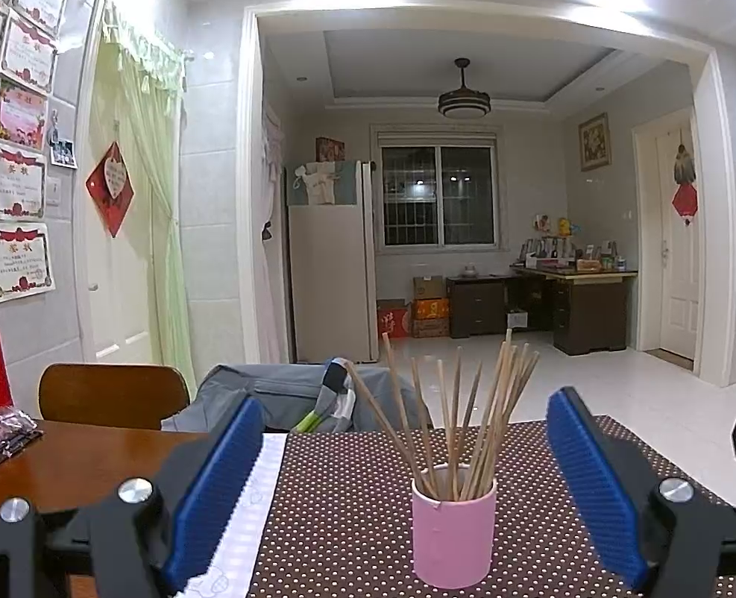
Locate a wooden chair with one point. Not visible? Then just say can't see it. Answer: <112, 394>
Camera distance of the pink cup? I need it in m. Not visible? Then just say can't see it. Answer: About 0.37 meters
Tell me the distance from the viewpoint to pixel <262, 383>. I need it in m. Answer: About 0.90 meters
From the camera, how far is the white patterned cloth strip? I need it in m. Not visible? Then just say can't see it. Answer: About 0.42 meters
